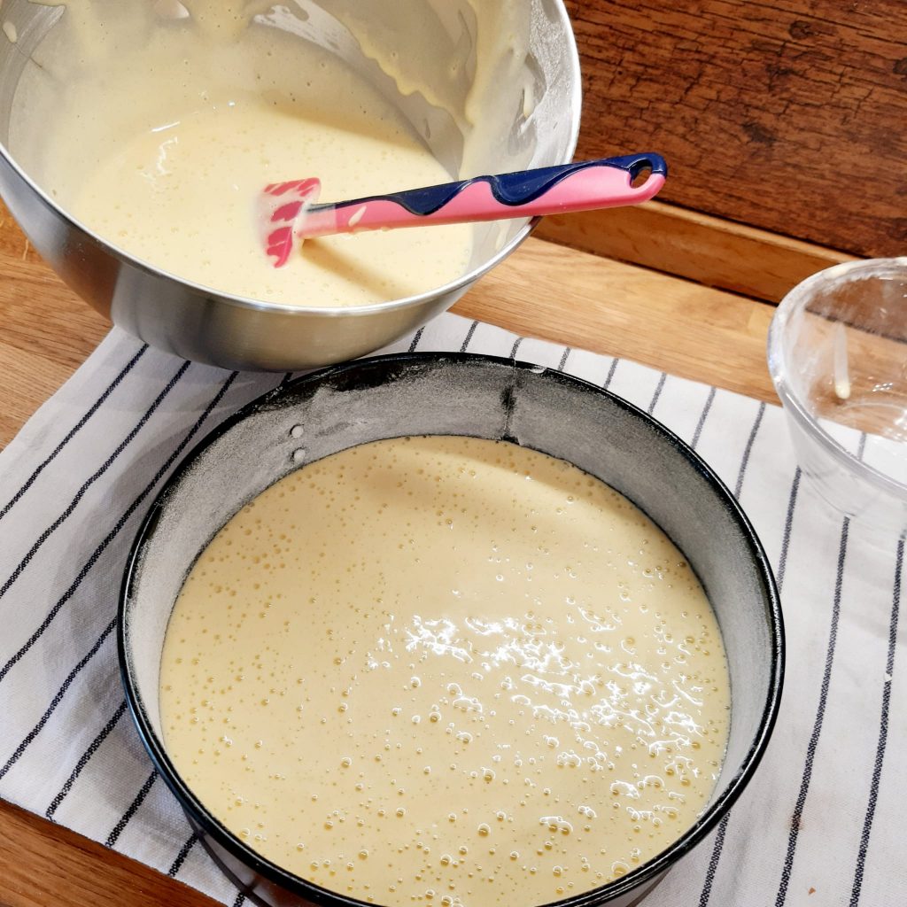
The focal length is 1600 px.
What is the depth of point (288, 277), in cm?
77.6
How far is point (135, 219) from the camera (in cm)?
78.5
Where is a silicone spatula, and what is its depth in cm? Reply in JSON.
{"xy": [455, 200], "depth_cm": 73.0}
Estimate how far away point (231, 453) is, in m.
0.75
